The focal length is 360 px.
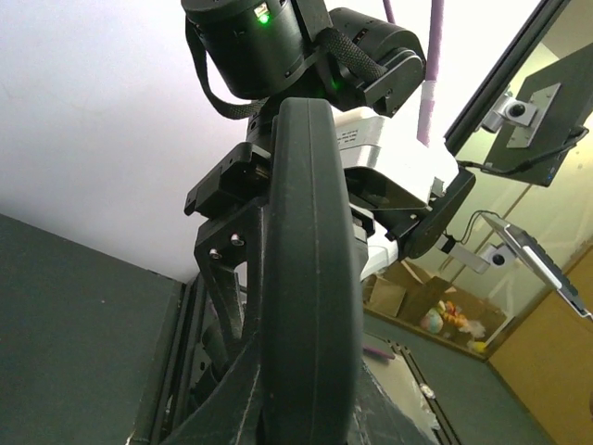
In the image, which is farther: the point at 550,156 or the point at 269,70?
the point at 550,156

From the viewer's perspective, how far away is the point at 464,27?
0.607 m

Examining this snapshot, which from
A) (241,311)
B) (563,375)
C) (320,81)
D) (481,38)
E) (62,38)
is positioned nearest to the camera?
(241,311)

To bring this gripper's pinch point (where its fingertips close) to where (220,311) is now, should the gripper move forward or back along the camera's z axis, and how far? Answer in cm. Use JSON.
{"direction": "forward", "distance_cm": 9.0}

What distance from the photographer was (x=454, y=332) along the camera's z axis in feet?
11.103

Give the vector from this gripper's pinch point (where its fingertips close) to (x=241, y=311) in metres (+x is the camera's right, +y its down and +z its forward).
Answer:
(-0.030, 0.012, 0.095)

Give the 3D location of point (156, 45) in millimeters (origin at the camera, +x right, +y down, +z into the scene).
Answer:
(-219, -277, 558)

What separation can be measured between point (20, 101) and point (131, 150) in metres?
0.172

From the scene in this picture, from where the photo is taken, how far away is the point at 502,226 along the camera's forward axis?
1.912 feet

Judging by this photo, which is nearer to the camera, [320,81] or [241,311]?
[241,311]

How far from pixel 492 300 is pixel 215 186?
3.640 meters

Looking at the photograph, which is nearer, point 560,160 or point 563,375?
point 560,160

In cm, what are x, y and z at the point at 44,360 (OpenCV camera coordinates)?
(-29.1, 15.5, 41.5)

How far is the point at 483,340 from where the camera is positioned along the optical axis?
3452mm

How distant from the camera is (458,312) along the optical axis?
3.291m

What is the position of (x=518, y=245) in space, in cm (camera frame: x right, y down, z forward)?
(34.1, 3.1, 55.7)

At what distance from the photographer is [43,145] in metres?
0.597

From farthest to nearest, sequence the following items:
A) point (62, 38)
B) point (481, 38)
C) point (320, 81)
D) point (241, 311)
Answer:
point (481, 38) → point (62, 38) → point (320, 81) → point (241, 311)

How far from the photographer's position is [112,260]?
625 mm

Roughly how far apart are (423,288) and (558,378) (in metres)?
1.219

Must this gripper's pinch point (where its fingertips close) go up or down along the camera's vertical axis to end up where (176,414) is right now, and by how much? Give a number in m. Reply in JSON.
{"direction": "down", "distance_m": 0.191}

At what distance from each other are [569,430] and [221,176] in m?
3.556

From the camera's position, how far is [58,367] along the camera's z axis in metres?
0.416

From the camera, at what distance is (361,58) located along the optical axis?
0.229m

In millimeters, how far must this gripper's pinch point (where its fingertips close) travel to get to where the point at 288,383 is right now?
44

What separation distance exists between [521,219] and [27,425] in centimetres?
326.4

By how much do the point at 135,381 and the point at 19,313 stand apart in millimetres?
165
